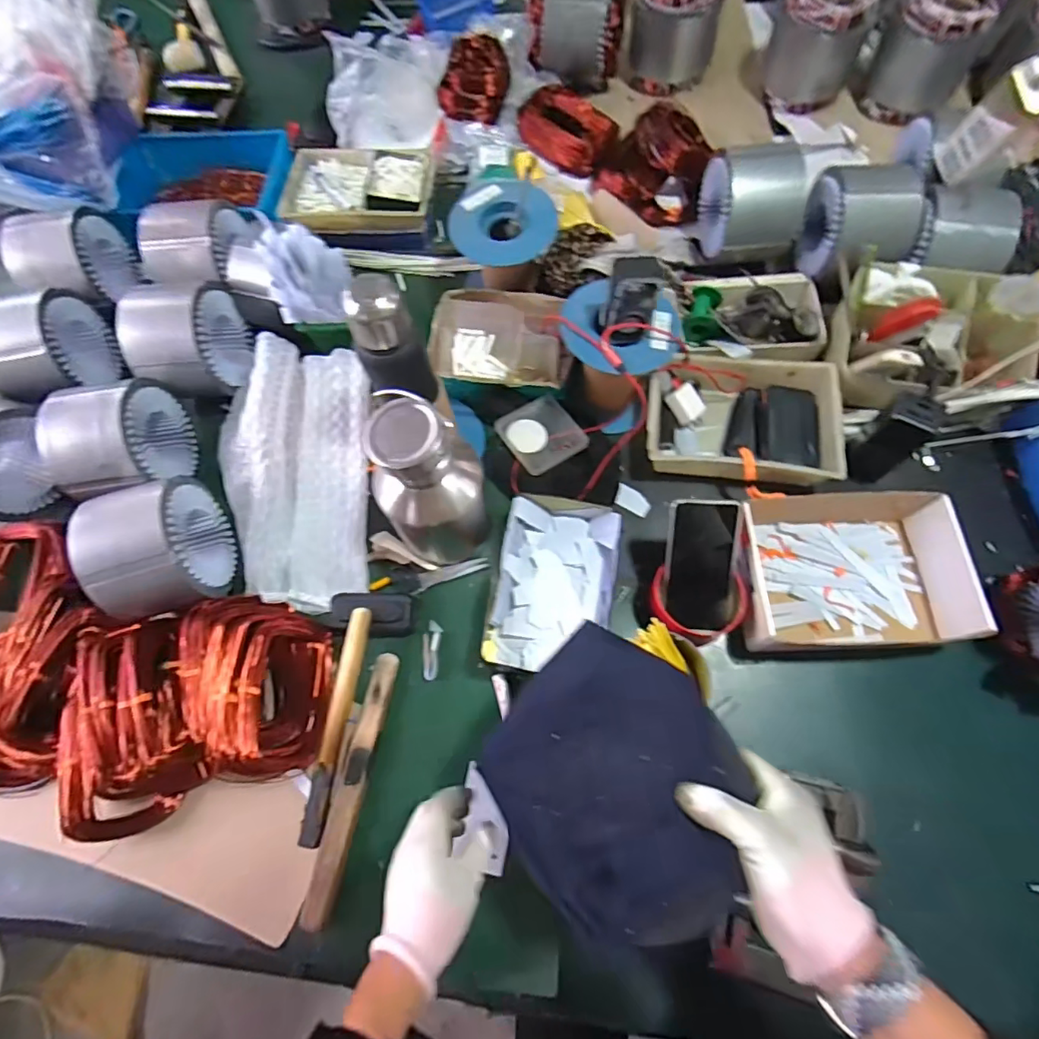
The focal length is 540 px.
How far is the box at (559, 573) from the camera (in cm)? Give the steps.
Edges: (563, 509), (533, 672)
Physical span ≈ 20.6 cm
Span in the image = √((563 - 533)² + (672 - 509)²) = 166 px
Distance = focal length · physical span / span in the image = 540 · 20.6 / 166 = 67.0 cm
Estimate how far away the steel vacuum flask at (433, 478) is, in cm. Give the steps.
Edges: (412, 394), (440, 565)
Physical span ≈ 19.8 cm
Span in the image = √((440 - 412)² + (565 - 394)²) = 173 px
Distance = focal length · physical span / span in the image = 540 · 19.8 / 173 = 61.8 cm
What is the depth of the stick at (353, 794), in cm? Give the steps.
Edges: (385, 653), (309, 933)
Physical span ≈ 32.8 cm
Span in the image = √((385 - 309)² + (933 - 653)²) = 290 px
Distance = focal length · physical span / span in the image = 540 · 32.8 / 290 = 61.1 cm
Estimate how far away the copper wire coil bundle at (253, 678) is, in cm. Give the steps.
Edges: (251, 597), (251, 779)
Physical span ≈ 21.0 cm
Span in the image = 779 - 597 = 182 px
Distance = focal length · physical span / span in the image = 540 · 21.0 / 182 = 62.3 cm
